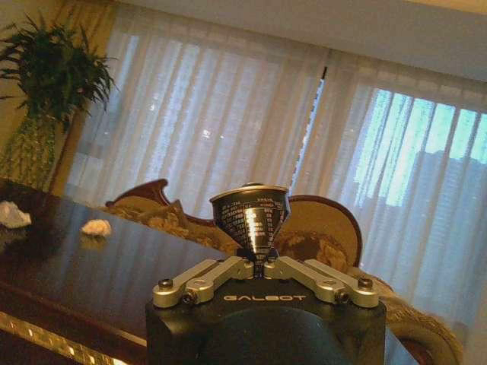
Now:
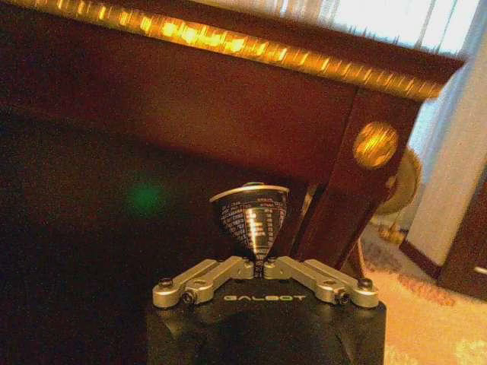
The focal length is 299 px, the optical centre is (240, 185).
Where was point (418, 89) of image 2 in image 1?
out of view
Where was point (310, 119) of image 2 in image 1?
out of view
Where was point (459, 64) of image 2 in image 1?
out of view
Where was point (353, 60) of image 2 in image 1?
out of view
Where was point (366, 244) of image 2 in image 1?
out of view
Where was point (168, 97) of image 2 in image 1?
out of view
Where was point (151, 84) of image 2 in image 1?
out of view
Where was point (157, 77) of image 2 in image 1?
out of view
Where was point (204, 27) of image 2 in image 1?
out of view
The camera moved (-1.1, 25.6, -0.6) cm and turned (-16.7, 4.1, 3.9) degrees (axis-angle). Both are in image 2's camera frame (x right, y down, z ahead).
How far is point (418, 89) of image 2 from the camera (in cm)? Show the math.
Match in image 1: out of view, so can't triangulate
Depth: about 29.6 cm
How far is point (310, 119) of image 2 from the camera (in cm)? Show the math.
Match in image 1: out of view, so can't triangulate
Depth: about 31.9 cm
